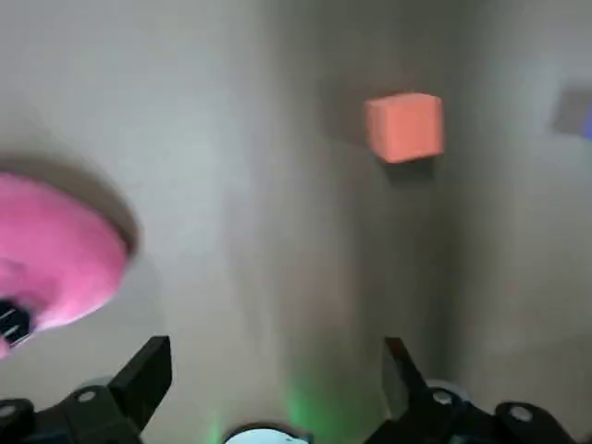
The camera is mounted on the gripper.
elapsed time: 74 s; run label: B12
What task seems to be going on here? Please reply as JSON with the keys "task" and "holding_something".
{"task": "possibly getting ready to pick up an object from the surface", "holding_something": false}
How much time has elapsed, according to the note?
74 seconds
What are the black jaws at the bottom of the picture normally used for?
Gripping and picking up objects
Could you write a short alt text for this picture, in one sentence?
A robot gripper's view of a pale surface with an orange cube, a pink rounded object and a bit of something blue-purple at the edge.
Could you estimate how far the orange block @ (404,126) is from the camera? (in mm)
386 millimeters
